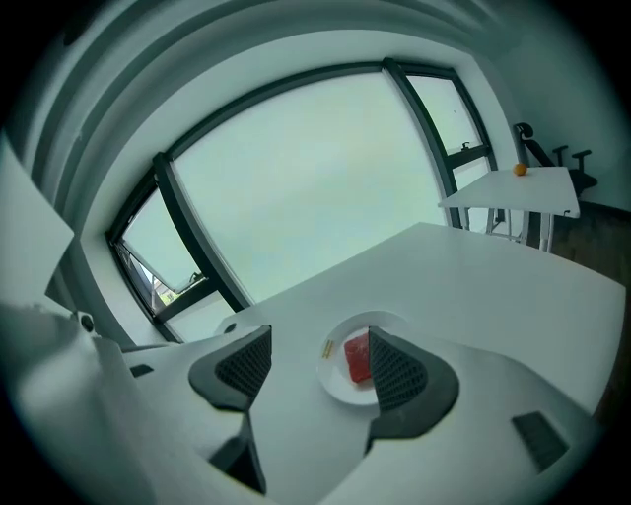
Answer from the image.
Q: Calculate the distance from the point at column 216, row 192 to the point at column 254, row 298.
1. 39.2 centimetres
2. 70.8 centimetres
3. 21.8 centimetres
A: 2. 70.8 centimetres
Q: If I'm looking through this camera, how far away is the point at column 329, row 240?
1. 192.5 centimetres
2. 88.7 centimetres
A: 2. 88.7 centimetres
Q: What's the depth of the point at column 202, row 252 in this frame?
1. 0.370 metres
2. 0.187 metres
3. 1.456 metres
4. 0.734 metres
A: 4. 0.734 metres
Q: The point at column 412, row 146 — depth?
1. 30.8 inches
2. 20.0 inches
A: 1. 30.8 inches
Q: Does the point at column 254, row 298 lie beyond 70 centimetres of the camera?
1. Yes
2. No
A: 1. Yes
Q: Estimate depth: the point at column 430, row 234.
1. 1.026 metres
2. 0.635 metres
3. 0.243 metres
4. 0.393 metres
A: 4. 0.393 metres
